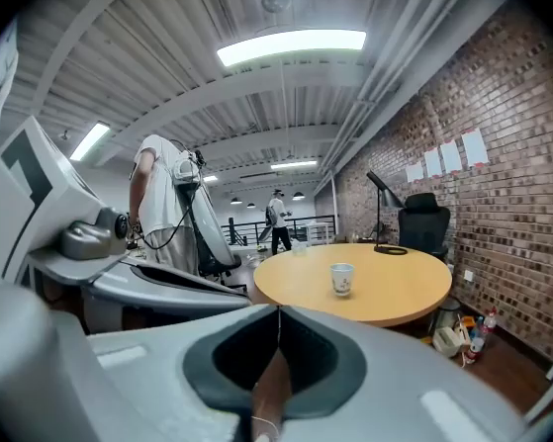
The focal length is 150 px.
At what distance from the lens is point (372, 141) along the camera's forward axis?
2411mm

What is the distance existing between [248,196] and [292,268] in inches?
200.16

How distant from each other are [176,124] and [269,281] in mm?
3365

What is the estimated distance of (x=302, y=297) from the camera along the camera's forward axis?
44.8cm

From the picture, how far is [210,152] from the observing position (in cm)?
333.8

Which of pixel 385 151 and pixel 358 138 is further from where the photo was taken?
pixel 358 138

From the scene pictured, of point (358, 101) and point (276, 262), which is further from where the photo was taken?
point (358, 101)

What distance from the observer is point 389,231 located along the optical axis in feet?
7.185

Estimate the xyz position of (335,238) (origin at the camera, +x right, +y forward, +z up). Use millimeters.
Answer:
(1925, 4604, -565)

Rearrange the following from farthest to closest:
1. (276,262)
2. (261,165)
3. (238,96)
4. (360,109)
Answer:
(261,165) → (360,109) → (238,96) → (276,262)

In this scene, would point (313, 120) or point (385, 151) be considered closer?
point (385, 151)

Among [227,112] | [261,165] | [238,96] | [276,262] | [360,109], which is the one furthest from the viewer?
[261,165]

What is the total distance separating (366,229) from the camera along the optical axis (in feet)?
10.092

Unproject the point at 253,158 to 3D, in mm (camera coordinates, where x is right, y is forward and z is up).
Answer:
(-710, 4487, 1953)

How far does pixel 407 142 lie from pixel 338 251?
1932mm

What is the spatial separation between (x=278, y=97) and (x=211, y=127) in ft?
4.942

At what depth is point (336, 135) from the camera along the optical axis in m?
2.765

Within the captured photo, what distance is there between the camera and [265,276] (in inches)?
26.60

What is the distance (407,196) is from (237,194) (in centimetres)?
514.8

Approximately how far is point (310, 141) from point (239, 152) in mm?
1631

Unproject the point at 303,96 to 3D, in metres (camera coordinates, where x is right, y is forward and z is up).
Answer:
(0.443, 2.140, 2.139)

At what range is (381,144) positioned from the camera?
2.140 metres

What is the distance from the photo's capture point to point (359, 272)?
22.88 inches
